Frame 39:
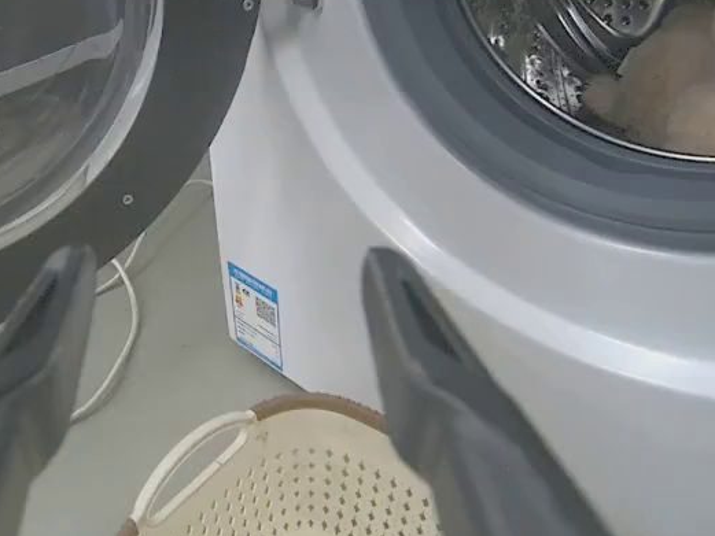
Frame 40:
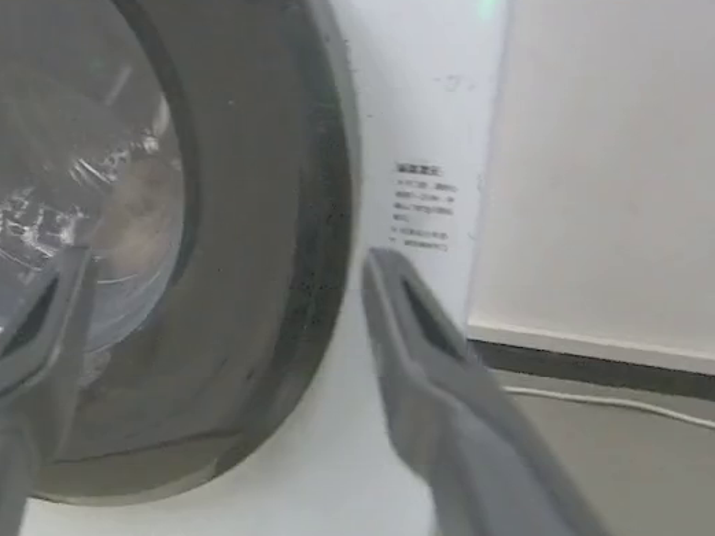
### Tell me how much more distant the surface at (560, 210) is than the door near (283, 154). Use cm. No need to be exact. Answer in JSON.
{"answer_cm": 61}

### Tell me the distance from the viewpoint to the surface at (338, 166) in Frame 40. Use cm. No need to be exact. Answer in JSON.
{"answer_cm": 31}

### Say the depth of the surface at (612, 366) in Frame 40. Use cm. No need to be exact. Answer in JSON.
{"answer_cm": 100}

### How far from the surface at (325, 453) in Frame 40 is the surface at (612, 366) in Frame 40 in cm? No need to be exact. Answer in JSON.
{"answer_cm": 66}

